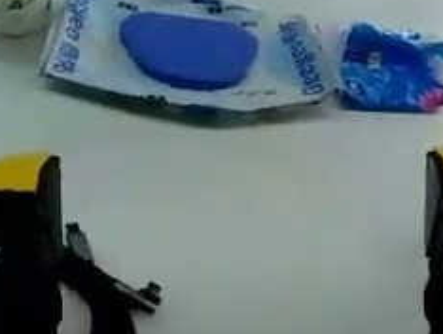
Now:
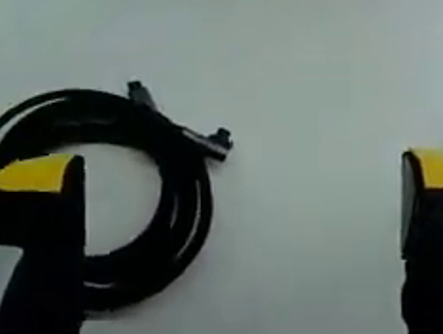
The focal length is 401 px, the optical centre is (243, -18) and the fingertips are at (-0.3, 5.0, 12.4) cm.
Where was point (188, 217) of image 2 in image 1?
out of view
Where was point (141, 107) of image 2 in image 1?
[74, 255]
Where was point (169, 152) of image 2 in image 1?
[99, 301]
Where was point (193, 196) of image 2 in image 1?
out of view
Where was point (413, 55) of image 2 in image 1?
[362, 209]
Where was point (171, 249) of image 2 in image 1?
out of view
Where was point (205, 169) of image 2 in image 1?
[132, 322]
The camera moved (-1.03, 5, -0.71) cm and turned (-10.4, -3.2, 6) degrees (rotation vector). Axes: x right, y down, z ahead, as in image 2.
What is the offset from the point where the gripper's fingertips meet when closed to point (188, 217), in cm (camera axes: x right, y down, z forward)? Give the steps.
Same point in image 1: out of view, so can't triangulate
Depth by eye ≈ 14.7 cm
Right of the camera ≈ -2.3 cm
Down from the camera ≈ 9.9 cm
From the fingertips = (right, down, depth) − fingertips = (-2.3, 9.9, 14.7) − (-0.3, 5.0, 12.4) = (-2.0, 4.9, 2.3) cm
Between the fingers? no
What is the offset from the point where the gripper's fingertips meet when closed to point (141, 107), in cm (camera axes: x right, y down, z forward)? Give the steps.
Same point in image 1: (74, 255)
Lens distortion: too large to triangulate
Depth by eye ≈ 17.8 cm
Right of the camera ≈ -4.8 cm
Down from the camera ≈ 5.9 cm
From the fingertips = (right, down, depth) − fingertips = (-4.8, 5.9, 17.8) − (-0.3, 5.0, 12.4) = (-4.5, 0.9, 5.4) cm
Between the fingers? no
